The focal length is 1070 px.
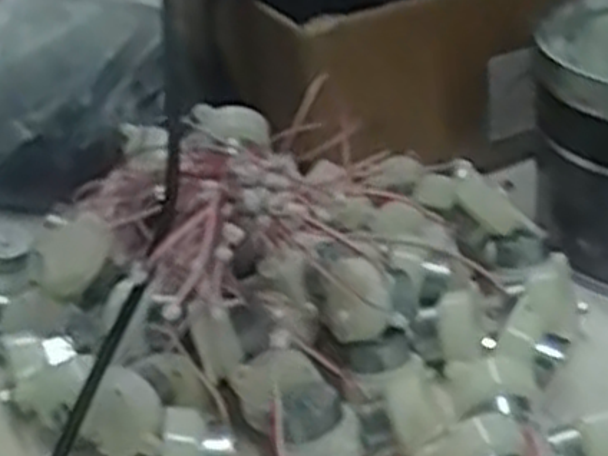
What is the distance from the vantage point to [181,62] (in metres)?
0.577

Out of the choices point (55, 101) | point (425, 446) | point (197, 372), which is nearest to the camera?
point (425, 446)

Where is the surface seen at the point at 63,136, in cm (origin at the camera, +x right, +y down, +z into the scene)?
(-12.3, -4.7, 55.9)

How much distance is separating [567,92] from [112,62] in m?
0.246

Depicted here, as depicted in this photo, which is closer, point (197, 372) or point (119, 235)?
point (197, 372)

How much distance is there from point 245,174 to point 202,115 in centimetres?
13.0

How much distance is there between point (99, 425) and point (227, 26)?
0.241 metres

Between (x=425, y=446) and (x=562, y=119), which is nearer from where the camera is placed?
(x=425, y=446)

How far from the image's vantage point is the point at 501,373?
388 millimetres

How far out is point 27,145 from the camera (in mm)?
562

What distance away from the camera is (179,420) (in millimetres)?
387

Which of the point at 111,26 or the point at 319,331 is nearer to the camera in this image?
the point at 319,331

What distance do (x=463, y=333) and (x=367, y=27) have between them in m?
0.155

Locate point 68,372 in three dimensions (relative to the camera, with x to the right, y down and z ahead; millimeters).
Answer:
(-93, 57, 426)

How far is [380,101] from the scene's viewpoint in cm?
52.9

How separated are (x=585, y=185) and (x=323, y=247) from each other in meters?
0.124

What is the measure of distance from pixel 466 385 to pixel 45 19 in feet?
1.127

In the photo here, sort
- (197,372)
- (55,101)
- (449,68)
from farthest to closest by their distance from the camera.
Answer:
(55,101) → (449,68) → (197,372)

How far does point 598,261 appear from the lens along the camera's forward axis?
1.532ft

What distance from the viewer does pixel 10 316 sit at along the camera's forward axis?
1.524ft

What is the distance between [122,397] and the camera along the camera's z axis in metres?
0.384

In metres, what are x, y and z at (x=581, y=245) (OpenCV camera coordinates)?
(0.124, 0.008, 0.468)

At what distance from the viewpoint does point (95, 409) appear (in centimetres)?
38.4
